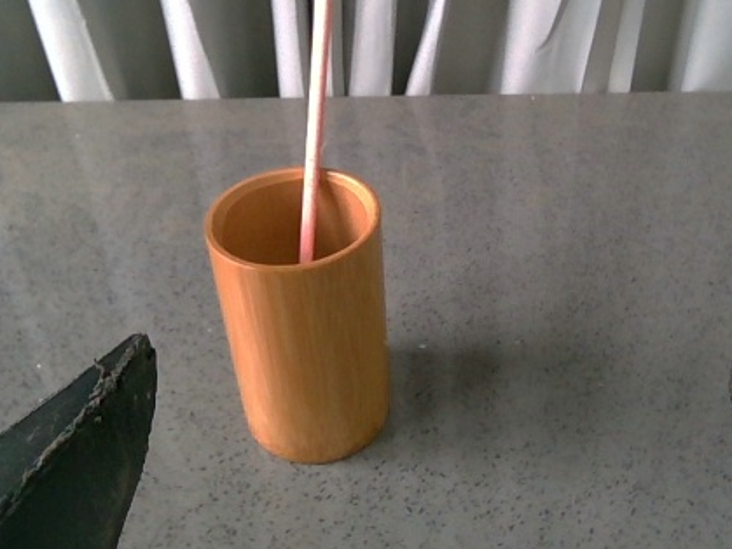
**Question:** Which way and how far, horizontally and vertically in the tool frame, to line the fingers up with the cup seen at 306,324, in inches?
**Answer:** Go 1.7 in left and 5.1 in down.

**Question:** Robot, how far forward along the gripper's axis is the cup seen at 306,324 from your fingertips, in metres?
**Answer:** 0.159 m from the fingertips.

